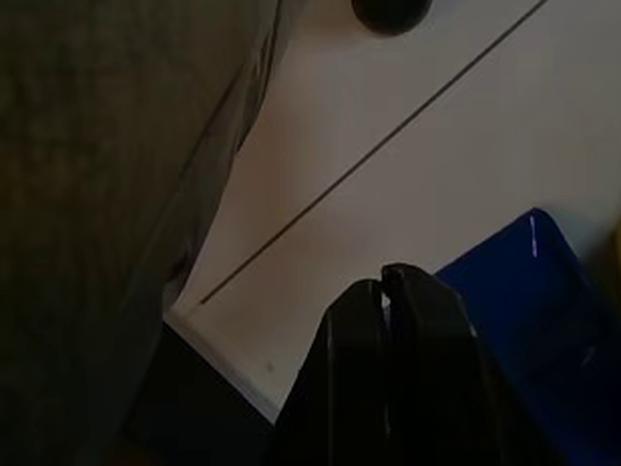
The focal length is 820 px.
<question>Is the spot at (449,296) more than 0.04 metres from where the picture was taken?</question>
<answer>yes</answer>
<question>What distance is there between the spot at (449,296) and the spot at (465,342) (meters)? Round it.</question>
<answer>0.01 metres</answer>
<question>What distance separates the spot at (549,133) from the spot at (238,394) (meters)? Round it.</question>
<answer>0.36 metres</answer>
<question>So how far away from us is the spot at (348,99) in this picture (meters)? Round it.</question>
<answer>0.64 metres</answer>
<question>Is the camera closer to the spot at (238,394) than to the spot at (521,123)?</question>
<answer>no</answer>
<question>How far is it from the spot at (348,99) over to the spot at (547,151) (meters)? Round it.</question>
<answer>0.16 metres</answer>
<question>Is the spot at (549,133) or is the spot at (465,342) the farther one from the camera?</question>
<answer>the spot at (549,133)</answer>
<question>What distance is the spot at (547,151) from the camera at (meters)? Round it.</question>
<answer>0.63 metres</answer>
